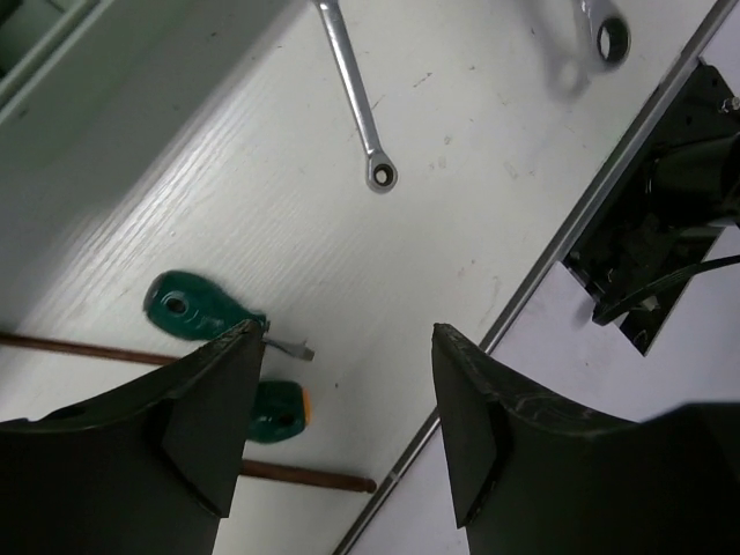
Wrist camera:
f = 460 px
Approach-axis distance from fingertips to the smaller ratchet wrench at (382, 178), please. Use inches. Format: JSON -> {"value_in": 5.7}
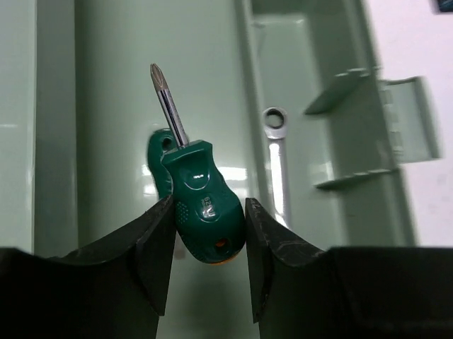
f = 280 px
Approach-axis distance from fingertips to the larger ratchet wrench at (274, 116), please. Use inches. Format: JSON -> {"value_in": 8.2}
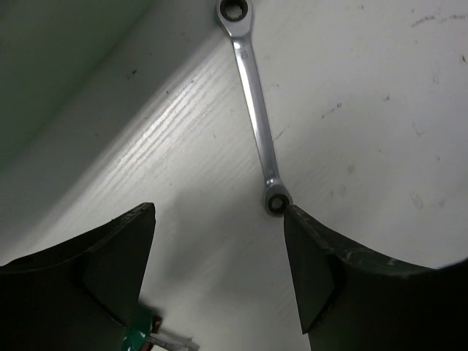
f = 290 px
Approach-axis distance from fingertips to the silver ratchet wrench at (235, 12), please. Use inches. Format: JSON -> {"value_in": 4.0}
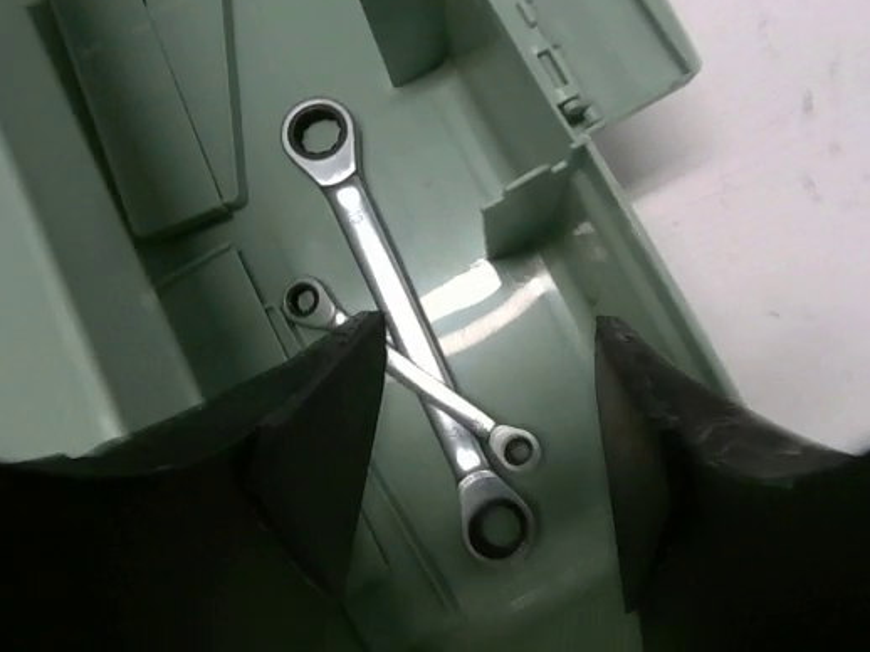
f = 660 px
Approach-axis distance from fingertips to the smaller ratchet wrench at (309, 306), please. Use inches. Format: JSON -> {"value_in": 3.7}
